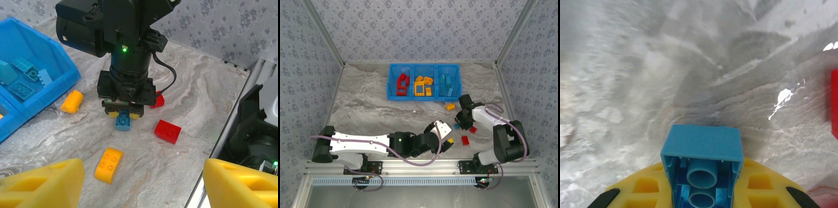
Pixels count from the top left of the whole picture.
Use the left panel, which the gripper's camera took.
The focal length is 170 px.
> I'd like the distance from the camera to the yellow curved lego @ (108, 164). [m] Roughly is fine. Just the number.
0.31
> What lateral correction lines the TCP up with the yellow curved lego @ (108, 164) (m)? Roughly is fine.
left: 0.06
> Which is closer to the hand's fingertips, the red brick @ (167, 130) or the yellow brick @ (72, 102)?
red brick
